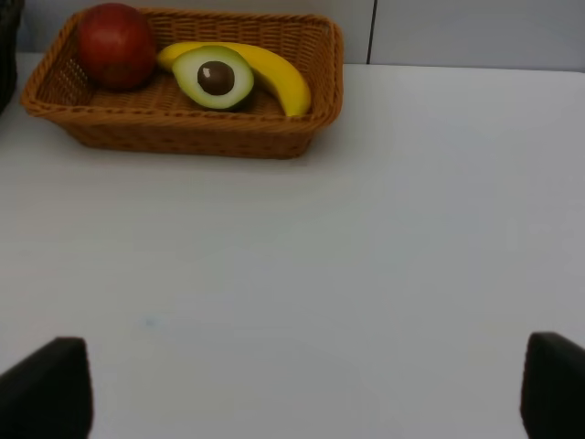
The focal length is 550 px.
For this image, is the camera closer to point 474,228 or not, when compared with point 394,144?
Yep
Distance of point 249,157 from the lens? Tell me briefly.
About 55.0 cm from the camera.
How far from the camera would you say point 303,158 is? Tell me briefly.
About 55.7 cm.
